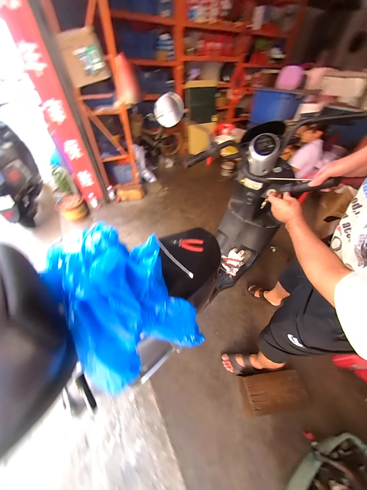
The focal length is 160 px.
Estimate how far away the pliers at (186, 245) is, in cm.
62.9
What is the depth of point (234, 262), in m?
1.08
